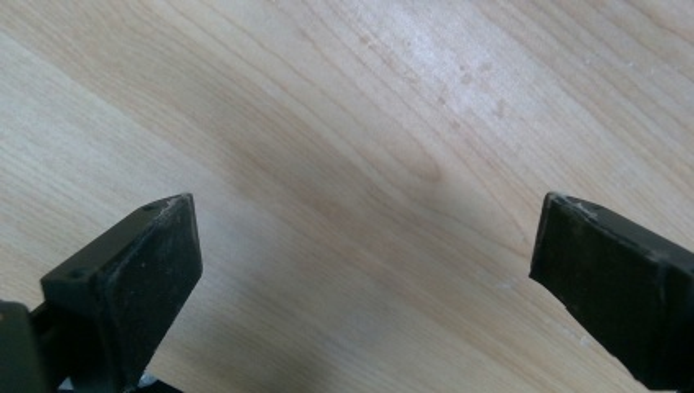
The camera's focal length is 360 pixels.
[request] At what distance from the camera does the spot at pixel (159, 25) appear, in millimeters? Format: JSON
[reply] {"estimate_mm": 102}
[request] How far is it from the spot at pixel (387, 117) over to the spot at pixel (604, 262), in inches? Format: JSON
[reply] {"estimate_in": 2.7}
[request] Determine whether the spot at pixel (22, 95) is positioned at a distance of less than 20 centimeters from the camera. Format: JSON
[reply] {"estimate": true}
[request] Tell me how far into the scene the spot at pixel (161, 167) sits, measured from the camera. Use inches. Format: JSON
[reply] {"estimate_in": 4.4}
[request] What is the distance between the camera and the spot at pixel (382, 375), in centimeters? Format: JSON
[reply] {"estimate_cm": 13.7}
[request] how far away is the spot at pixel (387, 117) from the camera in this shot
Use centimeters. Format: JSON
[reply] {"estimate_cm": 11.2}
